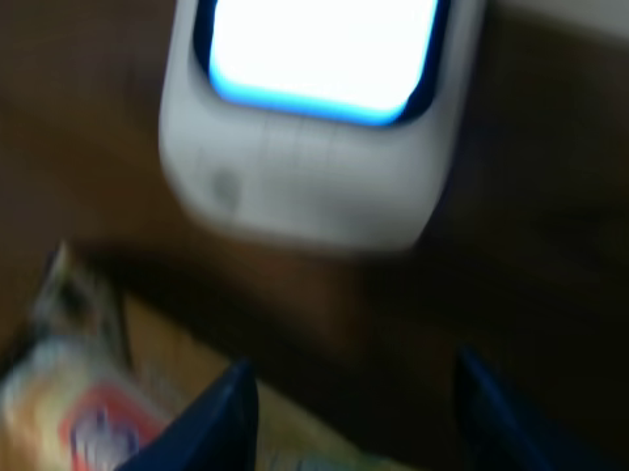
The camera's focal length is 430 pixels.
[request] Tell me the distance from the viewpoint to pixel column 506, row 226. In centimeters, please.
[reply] Its depth is about 17.8 centimeters.
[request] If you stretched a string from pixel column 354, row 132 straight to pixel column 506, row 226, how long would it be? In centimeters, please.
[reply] About 9.4 centimeters, straight-line.
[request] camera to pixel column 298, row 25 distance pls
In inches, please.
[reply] About 4.8 inches.
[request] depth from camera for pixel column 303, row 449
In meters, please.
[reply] 0.160 meters or so.
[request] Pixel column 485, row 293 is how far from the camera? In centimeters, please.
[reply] Depth: 17.2 centimeters.
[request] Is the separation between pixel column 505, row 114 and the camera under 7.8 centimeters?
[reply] no
